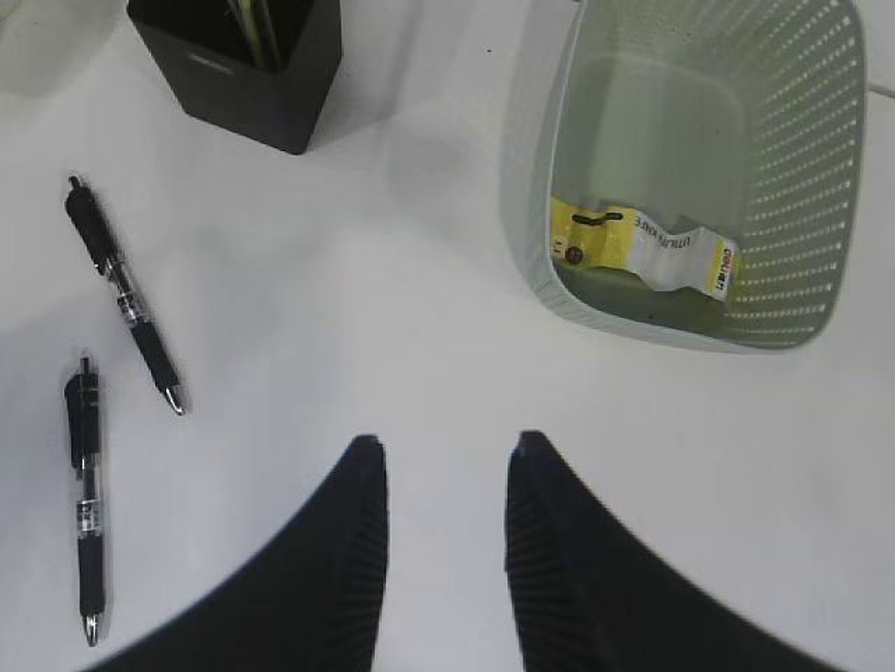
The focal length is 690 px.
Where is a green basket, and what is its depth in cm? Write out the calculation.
Location: (539, 210)
Edge pixels: (501, 176), (860, 176)
Apparent size = 860 - 501 = 359 px
Actual size ≈ 19.1 cm
Depth = focal length × actual size / apparent size = 690 × 19.1 / 359 = 36.7 cm
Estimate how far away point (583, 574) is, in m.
0.076
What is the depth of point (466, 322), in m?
0.406
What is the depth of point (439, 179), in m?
0.419
